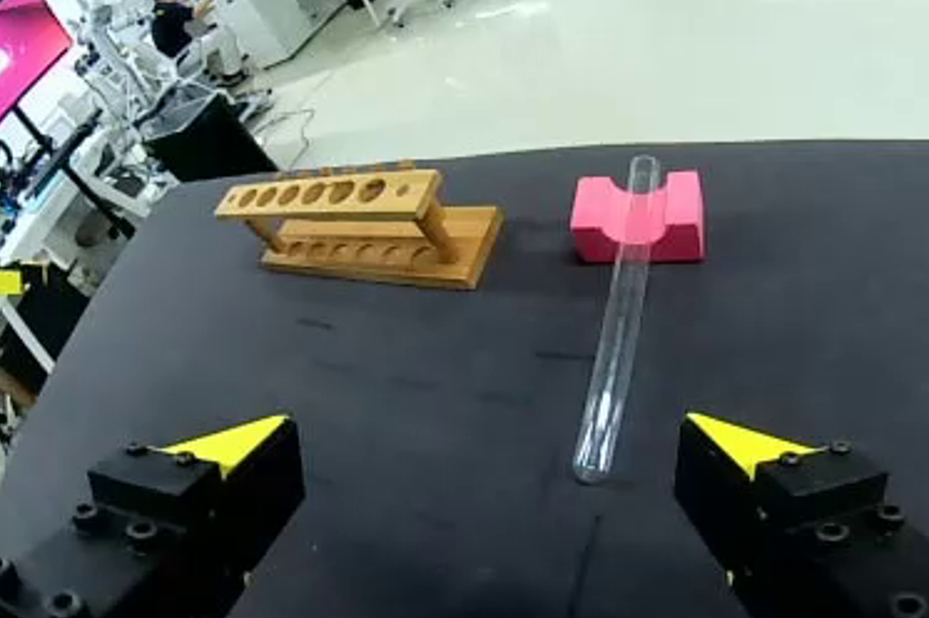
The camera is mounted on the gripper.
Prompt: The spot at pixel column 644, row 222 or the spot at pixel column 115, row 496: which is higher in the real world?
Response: the spot at pixel column 115, row 496

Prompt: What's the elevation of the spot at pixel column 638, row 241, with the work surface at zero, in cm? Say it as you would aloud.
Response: two centimetres

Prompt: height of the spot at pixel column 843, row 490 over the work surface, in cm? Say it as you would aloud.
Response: eighteen centimetres

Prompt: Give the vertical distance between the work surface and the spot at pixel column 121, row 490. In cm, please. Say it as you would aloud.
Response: twenty-two centimetres

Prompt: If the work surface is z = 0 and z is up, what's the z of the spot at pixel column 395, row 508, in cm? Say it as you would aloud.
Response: zero centimetres

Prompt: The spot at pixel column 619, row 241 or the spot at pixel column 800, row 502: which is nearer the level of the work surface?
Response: the spot at pixel column 619, row 241

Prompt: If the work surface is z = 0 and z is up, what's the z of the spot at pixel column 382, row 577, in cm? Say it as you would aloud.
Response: zero centimetres

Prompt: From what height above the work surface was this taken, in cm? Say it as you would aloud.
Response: twenty-seven centimetres

